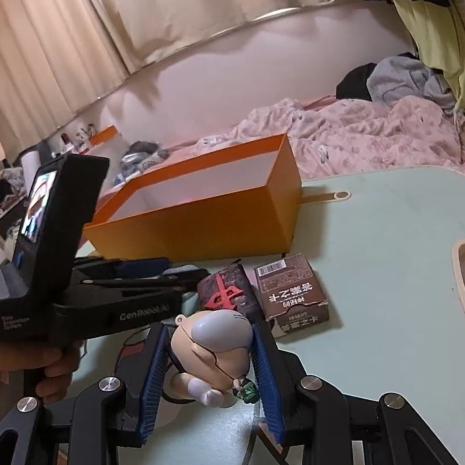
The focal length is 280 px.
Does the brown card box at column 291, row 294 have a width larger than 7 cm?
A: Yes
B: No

B

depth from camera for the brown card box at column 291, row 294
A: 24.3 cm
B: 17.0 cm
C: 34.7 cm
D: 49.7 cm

B

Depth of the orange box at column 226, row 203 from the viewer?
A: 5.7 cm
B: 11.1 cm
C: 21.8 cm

C

